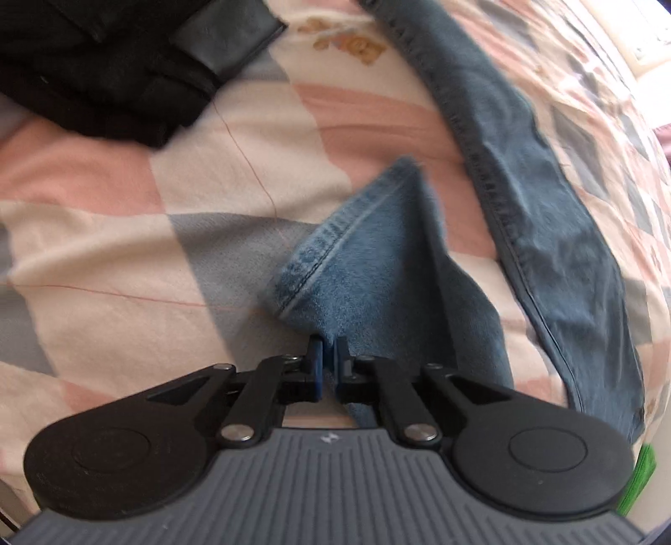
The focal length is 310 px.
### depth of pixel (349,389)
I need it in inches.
About 3.9 in.

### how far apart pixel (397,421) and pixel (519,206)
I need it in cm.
That's roughly 25.0 cm.

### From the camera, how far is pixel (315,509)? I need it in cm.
Looks like 4.2 cm.

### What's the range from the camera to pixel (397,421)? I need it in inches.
Pixel (397,421) sits about 2.6 in away.

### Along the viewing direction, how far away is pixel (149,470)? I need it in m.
Its depth is about 0.045 m.

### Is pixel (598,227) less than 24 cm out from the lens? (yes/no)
no

